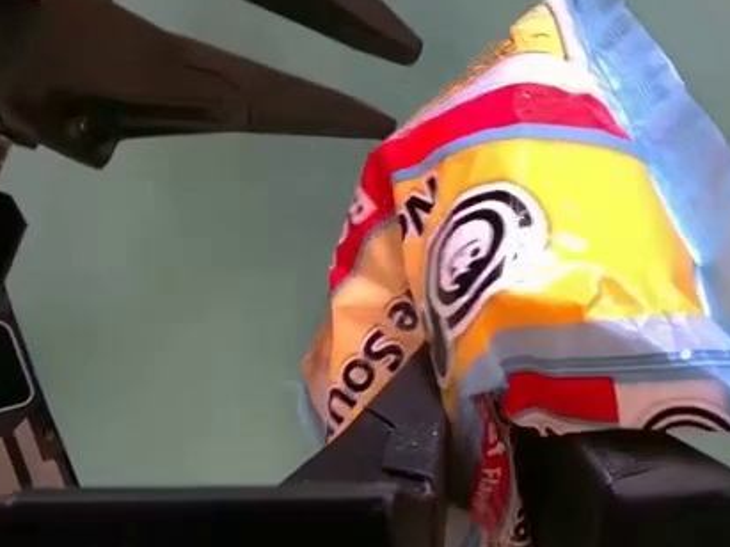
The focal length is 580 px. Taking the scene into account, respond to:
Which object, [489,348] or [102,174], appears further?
[102,174]

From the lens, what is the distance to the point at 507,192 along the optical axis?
0.081 meters

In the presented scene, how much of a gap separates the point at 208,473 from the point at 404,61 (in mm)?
165

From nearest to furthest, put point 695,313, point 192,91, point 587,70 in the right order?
point 695,313
point 587,70
point 192,91

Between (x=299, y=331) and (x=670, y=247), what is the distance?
0.140m

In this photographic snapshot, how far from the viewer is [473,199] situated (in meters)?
0.084

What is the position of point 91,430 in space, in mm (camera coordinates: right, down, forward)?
(-115, 67, 259)

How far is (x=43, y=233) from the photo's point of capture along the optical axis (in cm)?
27.7

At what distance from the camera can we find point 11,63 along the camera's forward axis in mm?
112

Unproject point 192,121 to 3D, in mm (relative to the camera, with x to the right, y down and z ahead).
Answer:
(-36, -33, 129)

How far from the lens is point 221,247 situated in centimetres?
21.6

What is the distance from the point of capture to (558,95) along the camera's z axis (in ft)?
0.285

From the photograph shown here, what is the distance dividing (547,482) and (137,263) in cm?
20.5

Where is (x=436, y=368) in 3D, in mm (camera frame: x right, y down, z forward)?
(11, 14, 84)

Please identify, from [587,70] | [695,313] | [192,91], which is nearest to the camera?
[695,313]

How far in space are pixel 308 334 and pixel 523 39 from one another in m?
0.124

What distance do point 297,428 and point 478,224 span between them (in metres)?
0.137

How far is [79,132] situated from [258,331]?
0.328 ft

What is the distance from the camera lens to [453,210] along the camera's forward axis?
0.280ft

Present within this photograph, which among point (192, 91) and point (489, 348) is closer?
point (489, 348)

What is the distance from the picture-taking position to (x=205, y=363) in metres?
0.222

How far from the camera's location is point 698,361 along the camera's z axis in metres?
0.064

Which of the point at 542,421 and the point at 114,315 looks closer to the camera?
the point at 542,421
